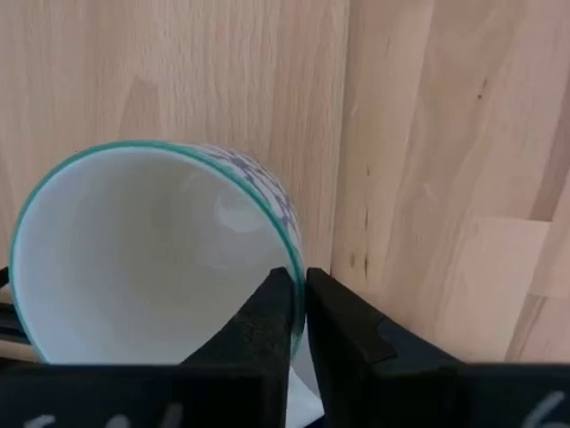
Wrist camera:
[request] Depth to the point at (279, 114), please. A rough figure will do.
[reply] 23 centimetres
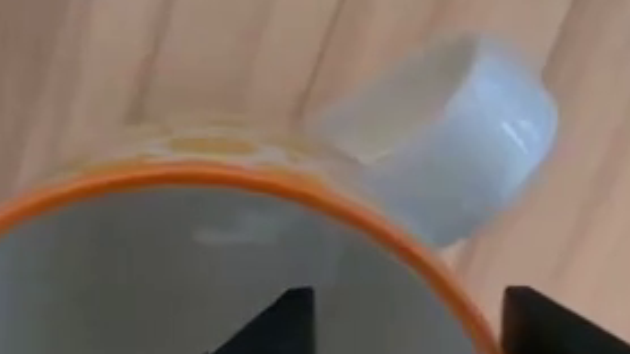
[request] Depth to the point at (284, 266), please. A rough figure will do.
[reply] 10 centimetres
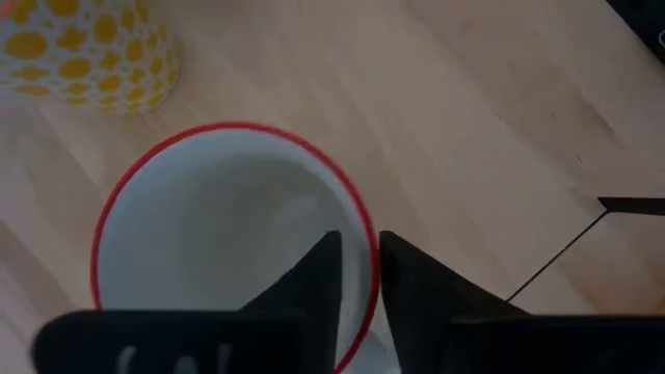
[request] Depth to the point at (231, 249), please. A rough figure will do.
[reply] 15 centimetres
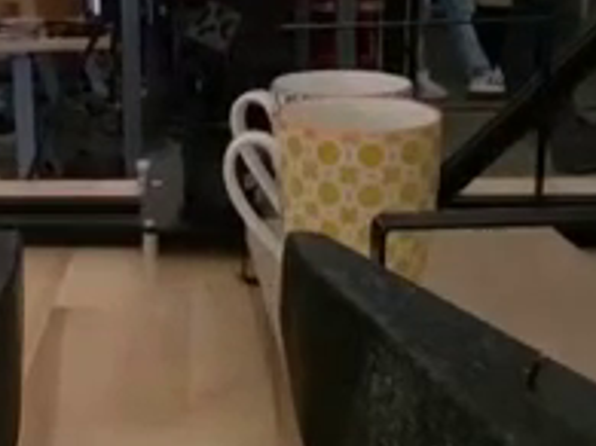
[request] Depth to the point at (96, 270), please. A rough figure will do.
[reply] 72 centimetres
